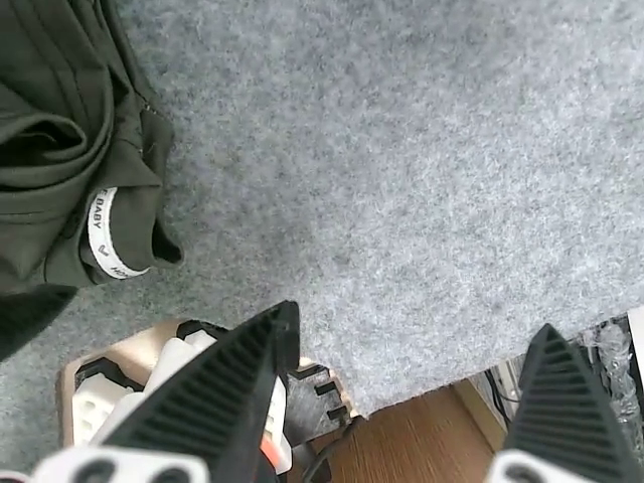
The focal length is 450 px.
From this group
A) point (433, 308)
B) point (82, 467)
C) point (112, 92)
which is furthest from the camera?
point (433, 308)

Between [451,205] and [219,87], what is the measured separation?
4.68 inches

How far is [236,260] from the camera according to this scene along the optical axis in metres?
0.21

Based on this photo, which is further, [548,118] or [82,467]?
[548,118]

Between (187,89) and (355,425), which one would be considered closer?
(187,89)

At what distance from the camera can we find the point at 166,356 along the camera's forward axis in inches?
7.58

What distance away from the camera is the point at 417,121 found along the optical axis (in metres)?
0.21

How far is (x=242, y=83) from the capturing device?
193 mm

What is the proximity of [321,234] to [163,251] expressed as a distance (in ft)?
0.23

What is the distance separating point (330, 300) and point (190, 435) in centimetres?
14.7

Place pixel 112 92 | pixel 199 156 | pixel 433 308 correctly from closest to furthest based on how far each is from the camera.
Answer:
1. pixel 112 92
2. pixel 199 156
3. pixel 433 308

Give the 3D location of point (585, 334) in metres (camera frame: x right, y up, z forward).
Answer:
(0.139, -0.051, 0.250)

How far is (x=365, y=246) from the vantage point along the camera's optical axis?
220mm

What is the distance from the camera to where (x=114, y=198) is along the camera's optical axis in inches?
6.73

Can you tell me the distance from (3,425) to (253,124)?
0.20 metres

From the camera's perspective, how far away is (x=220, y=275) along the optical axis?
0.709 ft

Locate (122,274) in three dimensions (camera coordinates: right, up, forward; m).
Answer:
(-0.087, -0.013, 0.189)

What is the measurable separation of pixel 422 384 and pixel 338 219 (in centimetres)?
10.5

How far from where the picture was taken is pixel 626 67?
0.21 metres

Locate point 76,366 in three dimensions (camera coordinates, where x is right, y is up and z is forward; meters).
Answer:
(-0.125, -0.061, 0.223)

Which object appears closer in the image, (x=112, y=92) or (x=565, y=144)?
(x=112, y=92)

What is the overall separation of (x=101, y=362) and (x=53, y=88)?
0.427ft

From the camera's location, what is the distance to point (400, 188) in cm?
21.4
